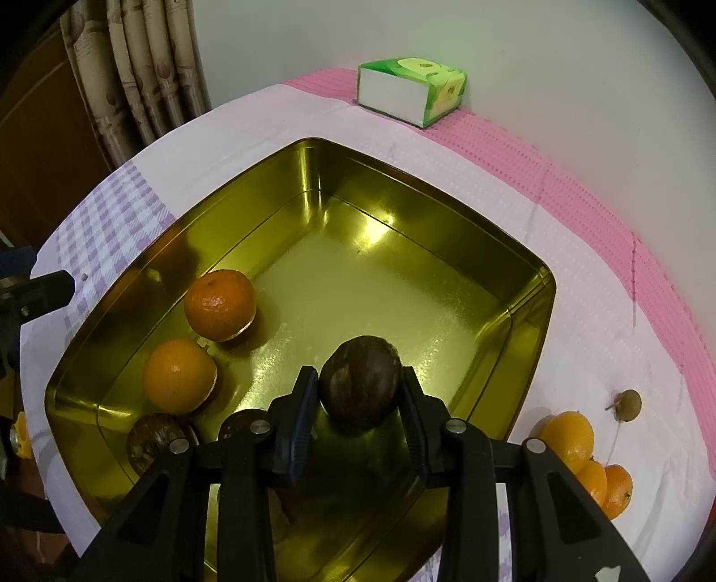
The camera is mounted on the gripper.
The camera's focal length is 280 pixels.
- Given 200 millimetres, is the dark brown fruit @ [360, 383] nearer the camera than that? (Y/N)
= Y.
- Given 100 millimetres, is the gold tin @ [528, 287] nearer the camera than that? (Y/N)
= N.
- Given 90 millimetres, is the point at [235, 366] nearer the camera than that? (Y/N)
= N.
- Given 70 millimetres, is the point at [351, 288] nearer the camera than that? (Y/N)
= N.
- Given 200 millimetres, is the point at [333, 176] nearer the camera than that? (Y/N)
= Y.
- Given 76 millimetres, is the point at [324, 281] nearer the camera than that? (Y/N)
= N.
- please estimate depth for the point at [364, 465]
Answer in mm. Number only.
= 118
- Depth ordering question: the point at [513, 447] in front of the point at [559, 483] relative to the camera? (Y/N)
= N.
